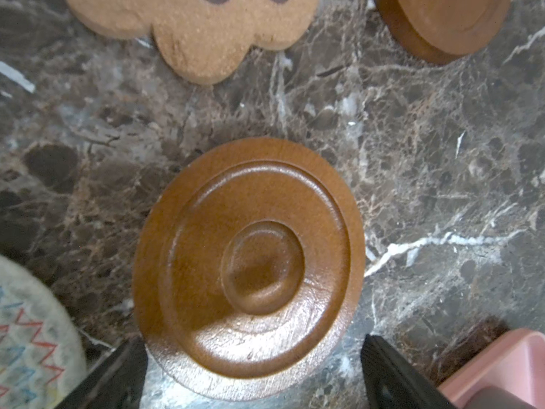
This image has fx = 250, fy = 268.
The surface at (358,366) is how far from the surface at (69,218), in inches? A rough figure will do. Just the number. 7
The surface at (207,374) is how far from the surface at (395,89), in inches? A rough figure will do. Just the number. 7
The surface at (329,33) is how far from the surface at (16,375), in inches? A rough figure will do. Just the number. 7
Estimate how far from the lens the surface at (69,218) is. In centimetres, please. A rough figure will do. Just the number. 9
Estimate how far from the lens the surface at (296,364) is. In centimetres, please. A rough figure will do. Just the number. 12
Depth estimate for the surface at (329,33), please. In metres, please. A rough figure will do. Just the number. 0.13
